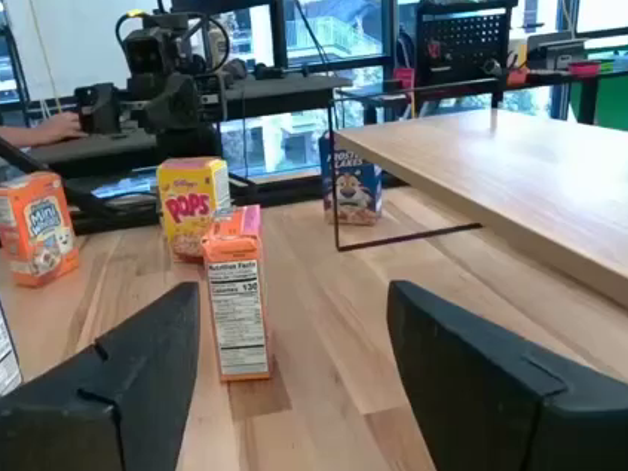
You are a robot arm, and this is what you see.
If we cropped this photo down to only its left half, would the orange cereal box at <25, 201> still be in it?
Yes.

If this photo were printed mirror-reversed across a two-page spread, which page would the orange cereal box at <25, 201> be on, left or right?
Right.

